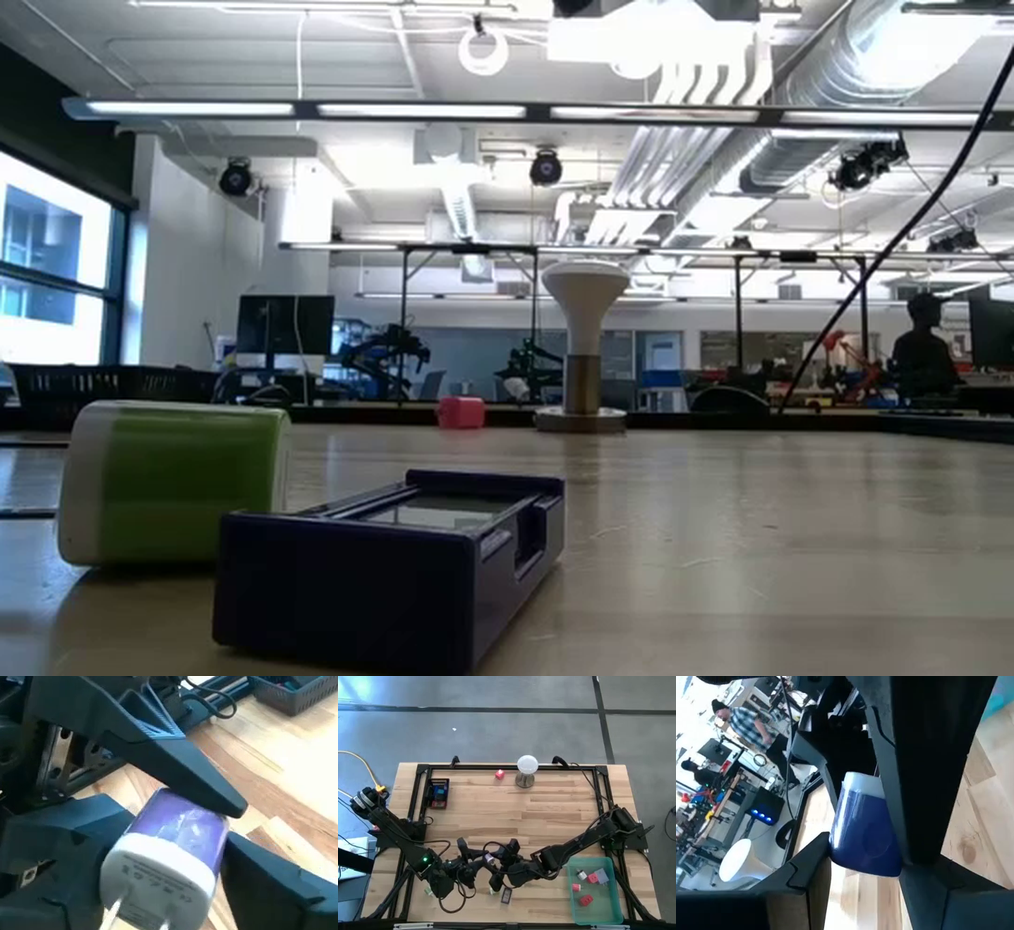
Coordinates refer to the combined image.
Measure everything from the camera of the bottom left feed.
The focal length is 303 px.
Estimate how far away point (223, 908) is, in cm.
30.0
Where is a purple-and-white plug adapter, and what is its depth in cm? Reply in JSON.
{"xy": [167, 867], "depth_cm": 7.5}
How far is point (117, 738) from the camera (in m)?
0.102
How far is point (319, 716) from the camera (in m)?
0.433
